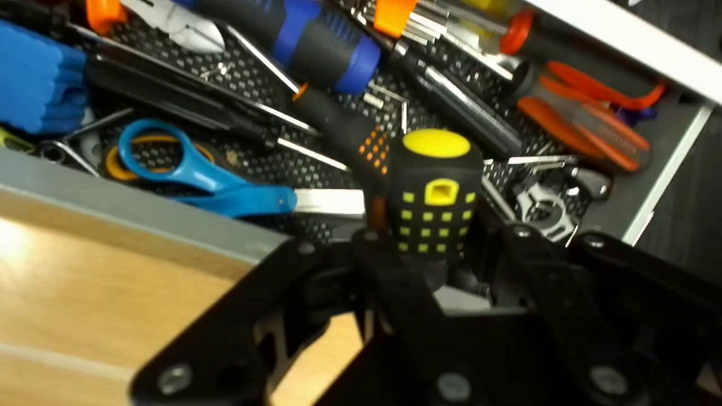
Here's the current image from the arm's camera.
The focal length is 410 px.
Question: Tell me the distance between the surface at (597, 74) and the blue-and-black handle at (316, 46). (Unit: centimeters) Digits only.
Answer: 17

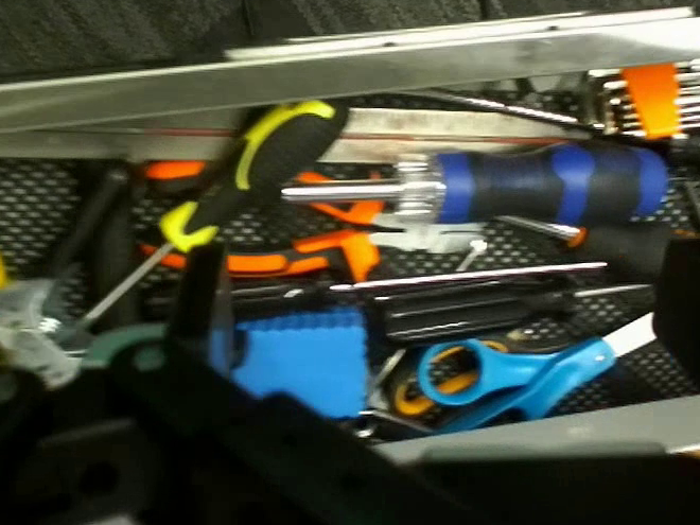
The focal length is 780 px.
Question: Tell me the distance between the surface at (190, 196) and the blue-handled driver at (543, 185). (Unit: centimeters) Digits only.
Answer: 18

